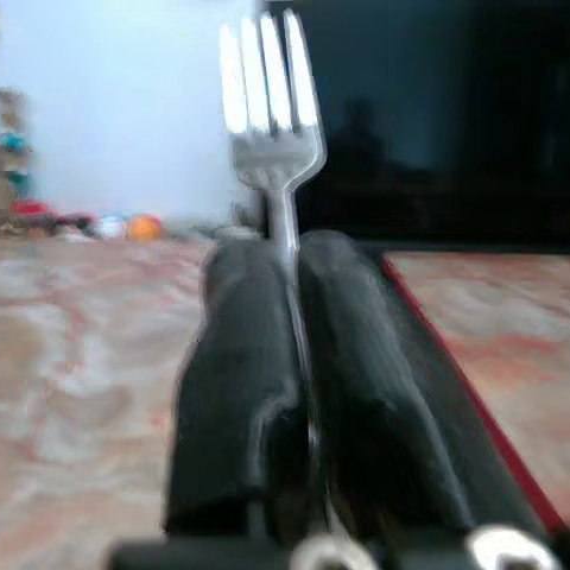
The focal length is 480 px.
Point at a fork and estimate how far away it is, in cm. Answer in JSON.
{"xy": [274, 127], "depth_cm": 12.1}
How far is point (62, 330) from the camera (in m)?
0.532
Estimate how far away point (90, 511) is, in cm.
28.0
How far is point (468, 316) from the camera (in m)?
0.567
